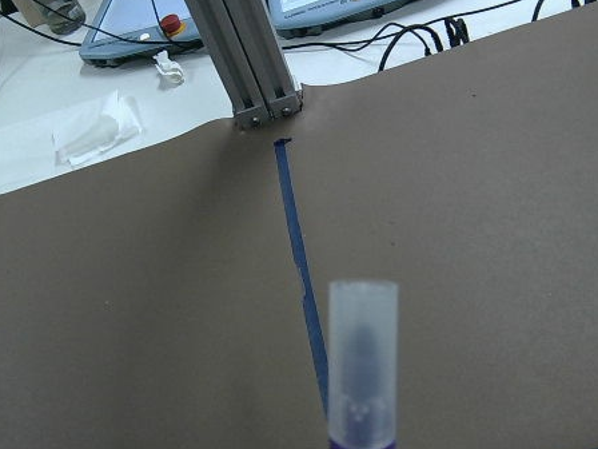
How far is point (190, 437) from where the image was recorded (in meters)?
0.428

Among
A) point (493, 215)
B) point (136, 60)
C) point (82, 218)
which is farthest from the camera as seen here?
point (136, 60)

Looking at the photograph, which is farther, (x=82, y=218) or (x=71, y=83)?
(x=71, y=83)

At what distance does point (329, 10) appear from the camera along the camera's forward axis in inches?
33.52

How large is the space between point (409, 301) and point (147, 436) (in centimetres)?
20.7

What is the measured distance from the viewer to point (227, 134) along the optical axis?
2.042 feet

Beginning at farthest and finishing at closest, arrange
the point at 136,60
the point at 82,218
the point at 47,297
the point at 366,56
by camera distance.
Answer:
the point at 136,60, the point at 366,56, the point at 82,218, the point at 47,297

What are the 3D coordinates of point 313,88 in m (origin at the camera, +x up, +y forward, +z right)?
(0.139, 0.626, 0.014)

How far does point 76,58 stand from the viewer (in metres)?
1.026

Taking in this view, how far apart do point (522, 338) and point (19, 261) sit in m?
0.454

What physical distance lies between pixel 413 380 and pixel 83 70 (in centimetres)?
80.6

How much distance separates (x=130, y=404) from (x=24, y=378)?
0.345 feet

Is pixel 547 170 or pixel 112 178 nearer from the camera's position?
pixel 547 170

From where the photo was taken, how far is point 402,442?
0.385m

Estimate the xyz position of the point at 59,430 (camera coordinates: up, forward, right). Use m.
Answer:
(-0.151, 0.461, -0.176)

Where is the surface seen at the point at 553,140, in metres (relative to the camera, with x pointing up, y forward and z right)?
(0.069, 0.502, 0.209)

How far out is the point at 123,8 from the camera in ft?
3.361

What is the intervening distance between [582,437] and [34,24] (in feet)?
3.532

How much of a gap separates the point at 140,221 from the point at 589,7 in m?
0.480

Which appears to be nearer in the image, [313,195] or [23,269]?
[313,195]

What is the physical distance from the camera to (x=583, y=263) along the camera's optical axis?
0.425 m

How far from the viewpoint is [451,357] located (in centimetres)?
41.0

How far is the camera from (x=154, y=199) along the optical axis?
593mm
